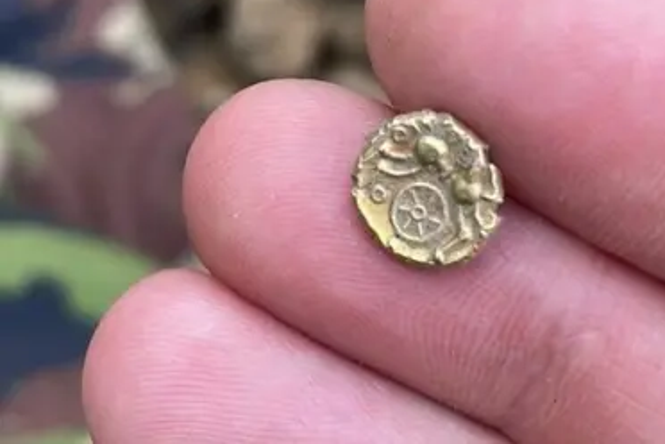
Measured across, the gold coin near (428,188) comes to 1.1 centimeters.
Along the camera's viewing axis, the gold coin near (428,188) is 16.1 centimeters out.
